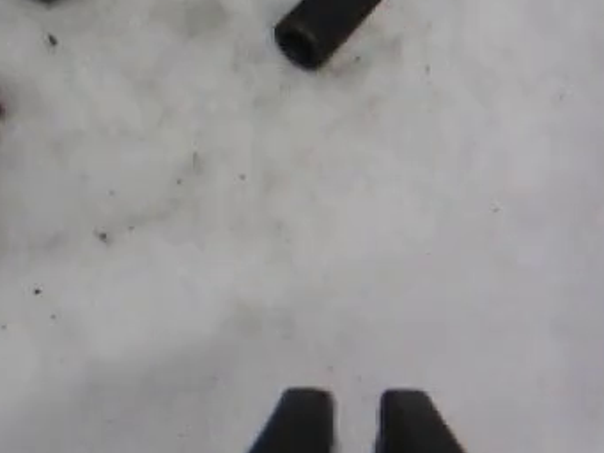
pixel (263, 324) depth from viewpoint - 24.1 centimeters.
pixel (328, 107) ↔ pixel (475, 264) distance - 6.7 centimeters.
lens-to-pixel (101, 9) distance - 24.3 centimeters.
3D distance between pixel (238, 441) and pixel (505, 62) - 15.3 centimeters.
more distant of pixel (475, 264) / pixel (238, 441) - Pixel (475, 264).
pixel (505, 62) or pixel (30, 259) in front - Pixel (30, 259).
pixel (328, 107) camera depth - 26.3 centimeters.
